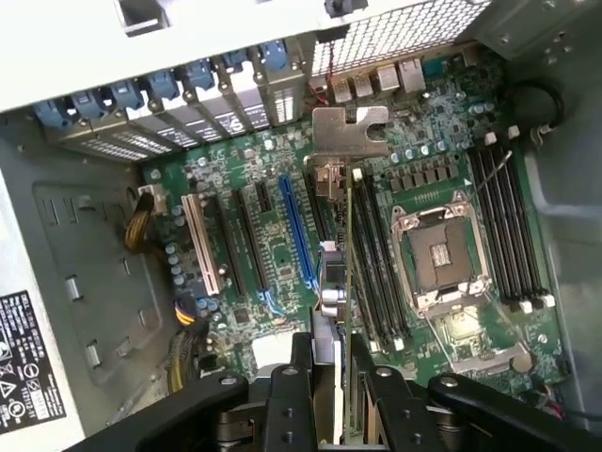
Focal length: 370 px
Prompt: Compared to pixel column 68, row 237, how much farther from the lens is pixel column 428, row 255?
[A] 59 millimetres
[B] 114 millimetres
Response: B

Prompt: So how far away from us is pixel column 430, row 359 in this picture?
[A] 523 millimetres
[B] 329 millimetres
Response: B

Prompt: How far apart, point to point, are pixel column 559, row 230 and pixel column 68, row 237?
[A] 182 millimetres
[B] 357 millimetres
[C] 699 millimetres
Response: B

Prompt: In this image, is pixel column 559, row 230 over 200 millimetres away from the camera?
[A] No
[B] Yes
Response: B

Prompt: Report the depth value at pixel column 439, row 342.
[A] 864 millimetres
[B] 1404 millimetres
[C] 327 millimetres
[D] 532 millimetres
Response: C

Prompt: camera to pixel column 580, row 299 distance pls
[A] 2164 millimetres
[B] 296 millimetres
[C] 574 millimetres
[D] 1115 millimetres
Response: B

Prompt: How far is pixel column 580, row 299 to pixel column 430, row 359?
[A] 208 millimetres
[B] 130 millimetres
Response: B

